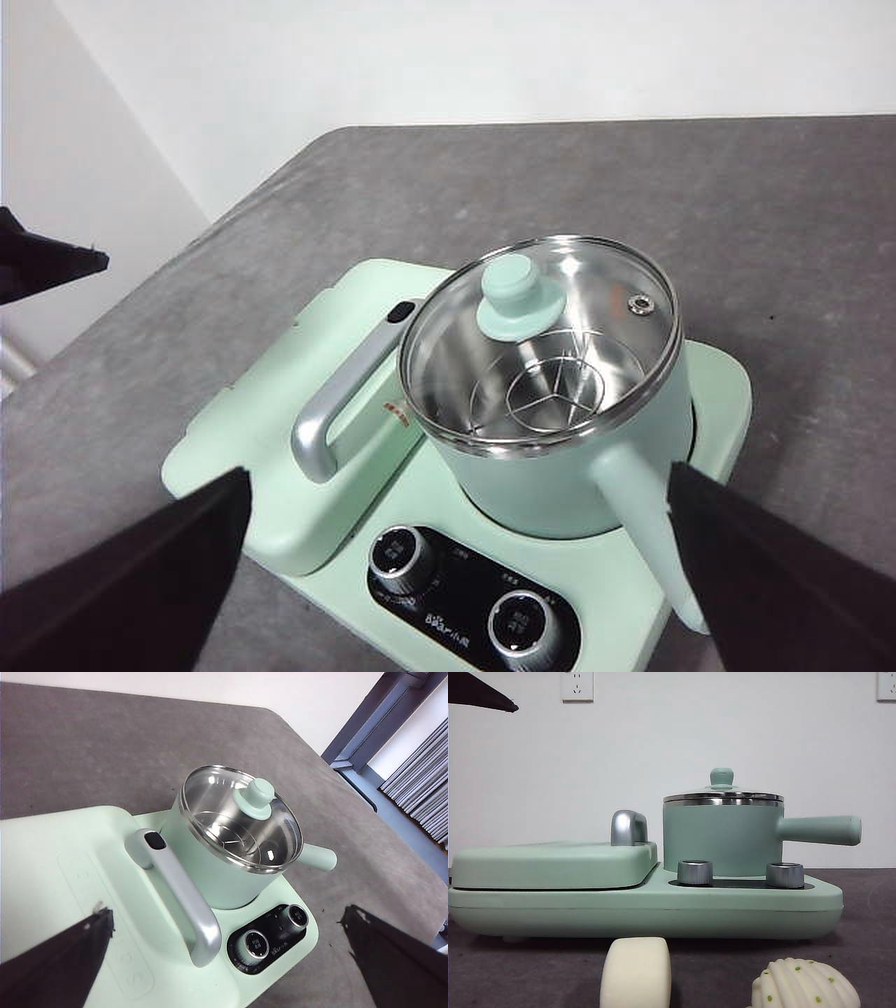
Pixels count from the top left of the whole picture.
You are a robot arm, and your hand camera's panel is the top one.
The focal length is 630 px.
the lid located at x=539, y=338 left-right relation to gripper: right
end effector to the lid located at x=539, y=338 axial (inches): 8.7
